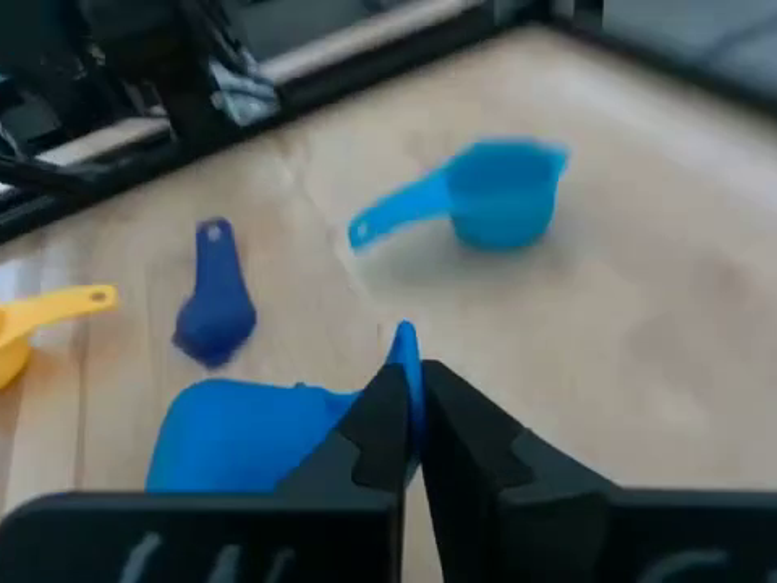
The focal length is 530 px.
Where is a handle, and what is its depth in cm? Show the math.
Pixel: (421, 201)
Endpoints: (348, 234), (447, 190)
Size in pixels = √((447 − 348)² + (234 − 190)²) = 108 px
Actual size ≈ 6.8 cm
Distance = focal length × actual size / size in pixels = 530 × 6.8 / 108 = 33.4 cm
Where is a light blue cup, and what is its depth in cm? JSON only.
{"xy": [489, 188], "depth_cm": 32.9}
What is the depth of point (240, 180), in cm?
47.2
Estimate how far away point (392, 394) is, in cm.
8.8
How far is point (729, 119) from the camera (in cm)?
36.5
